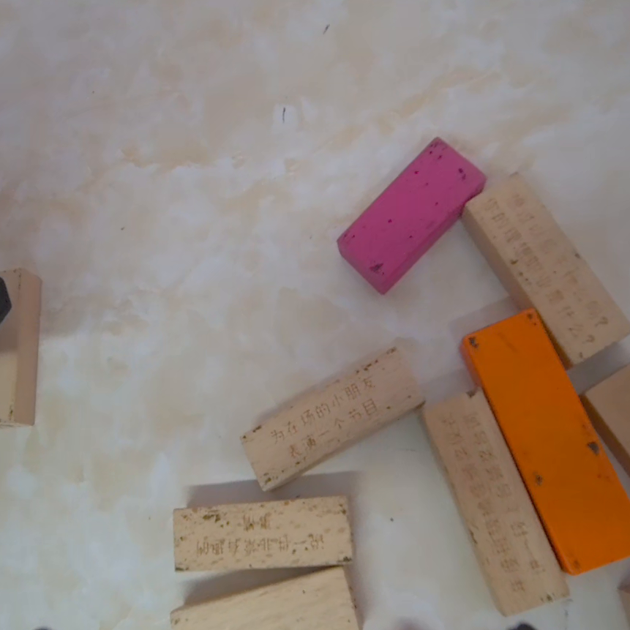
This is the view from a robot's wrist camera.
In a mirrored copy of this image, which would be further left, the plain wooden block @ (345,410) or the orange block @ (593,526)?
the orange block
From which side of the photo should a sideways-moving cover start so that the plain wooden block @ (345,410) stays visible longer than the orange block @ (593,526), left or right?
right
